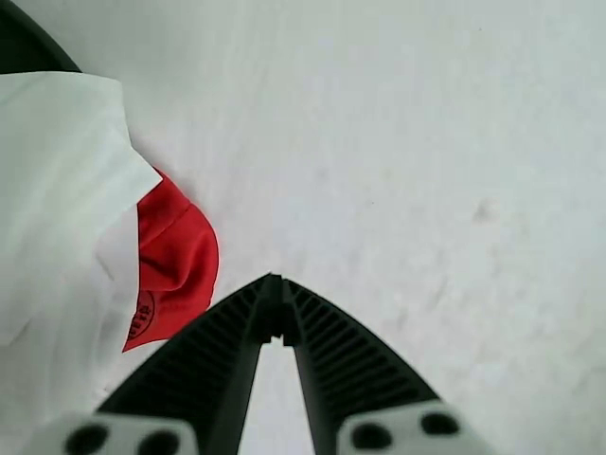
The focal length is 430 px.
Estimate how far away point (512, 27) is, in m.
0.191
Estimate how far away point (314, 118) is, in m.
0.198
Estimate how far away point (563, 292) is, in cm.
22.6
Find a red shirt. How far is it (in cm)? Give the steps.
Position in the image: (175, 265)
Opposite edges: (138, 260), (217, 268)
Span in pixels = sqrt((217 - 138)^2 + (268 - 260)^2) = 79 px
Actual span: about 3.6 cm
Depth = focal length * actual span / span in pixels = 430 * 3.6 / 79 = 19.6 cm
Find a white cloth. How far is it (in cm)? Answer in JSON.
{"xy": [56, 189], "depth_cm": 16.3}
